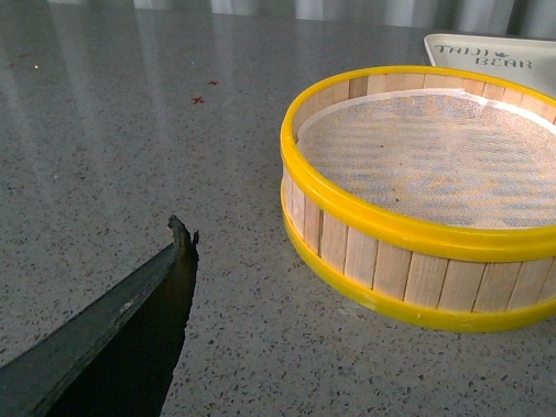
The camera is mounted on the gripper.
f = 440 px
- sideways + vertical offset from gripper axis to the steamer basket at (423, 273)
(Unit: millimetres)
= right 34 and down 88
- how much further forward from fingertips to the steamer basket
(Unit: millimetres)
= 82
